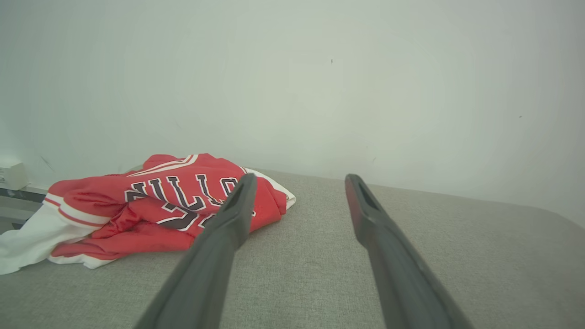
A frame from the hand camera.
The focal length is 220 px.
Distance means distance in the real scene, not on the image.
The distance of pixel 543,93 from pixel 263,214 is about 83.3 centimetres.
The z-distance from the camera to pixel 365,221 is 8.3 centimetres.
As for pixel 504,29 and pixel 263,214, the farther away is pixel 504,29.
Of pixel 177,209 and pixel 543,93, the one nearer the lens is pixel 177,209.
The difference in camera distance, pixel 233,160 minus pixel 491,272, is 38.5 centimetres.
Pixel 233,160 and pixel 177,209 sit about 42.2 centimetres from each other.
